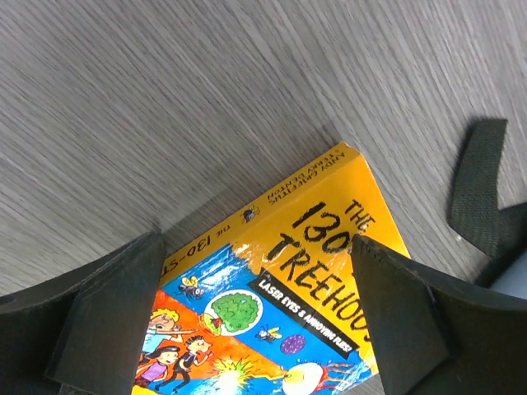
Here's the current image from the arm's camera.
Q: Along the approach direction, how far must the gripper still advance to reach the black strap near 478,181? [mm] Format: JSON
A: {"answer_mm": 34}
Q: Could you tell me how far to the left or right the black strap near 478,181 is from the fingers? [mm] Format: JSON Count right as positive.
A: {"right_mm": 118}
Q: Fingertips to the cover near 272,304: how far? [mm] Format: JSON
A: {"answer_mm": 33}
